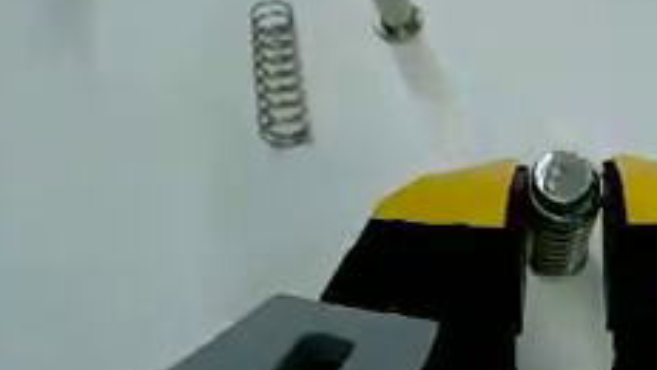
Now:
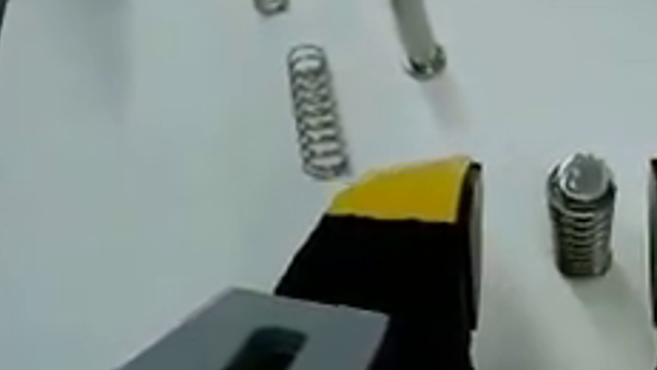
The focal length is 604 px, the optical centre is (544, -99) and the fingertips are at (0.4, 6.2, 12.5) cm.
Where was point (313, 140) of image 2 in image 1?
[272, 105]
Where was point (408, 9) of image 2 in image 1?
out of view
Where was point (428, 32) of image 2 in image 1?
out of view
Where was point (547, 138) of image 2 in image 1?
[518, 113]
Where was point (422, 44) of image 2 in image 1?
[396, 4]
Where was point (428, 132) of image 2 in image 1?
[399, 100]
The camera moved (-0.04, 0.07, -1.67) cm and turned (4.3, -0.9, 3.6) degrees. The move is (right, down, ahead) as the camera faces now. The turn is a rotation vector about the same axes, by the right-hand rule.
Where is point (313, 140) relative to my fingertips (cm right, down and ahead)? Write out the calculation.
Same point in image 1: (272, 105)
Lens distortion: too large to triangulate
Depth ≈ 19.0 cm
Right of the camera ≈ -8.2 cm
Down from the camera ≈ 8.5 cm
From the fingertips = (right, down, depth) - fingertips = (-8.2, 8.5, 19.0) - (0.4, 6.2, 12.5) = (-8.6, 2.3, 6.5) cm
Would closing now pinch that exact spot? no
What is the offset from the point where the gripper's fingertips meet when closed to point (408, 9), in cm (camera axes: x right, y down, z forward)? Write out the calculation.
Same point in image 1: out of view, so can't triangulate
Depth ≈ 19.8 cm
Right of the camera ≈ -4.6 cm
Down from the camera ≈ 3.7 cm
From the fingertips = (right, down, depth) - fingertips = (-4.6, 3.7, 19.8) - (0.4, 6.2, 12.5) = (-5.0, -2.5, 7.3) cm
Would closing now pinch that exact spot? no
